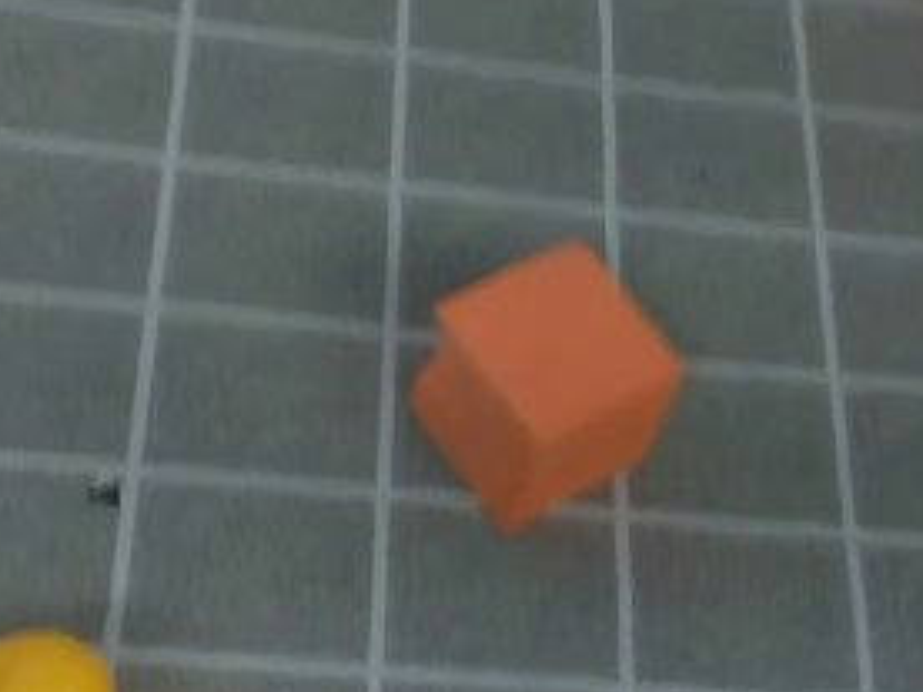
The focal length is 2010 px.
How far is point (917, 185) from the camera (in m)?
0.48
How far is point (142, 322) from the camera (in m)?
0.42
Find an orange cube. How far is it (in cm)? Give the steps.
Position in the image: (546, 389)
Endpoints: (444, 454), (640, 307)
Apparent size = √((640 - 444)² + (454 - 307)²) = 245 px
Physical size ≈ 5.0 cm
Distance from the camera = focal length × physical size / apparent size = 2010 × 5.0 / 245 = 41.0 cm
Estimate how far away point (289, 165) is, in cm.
44.8
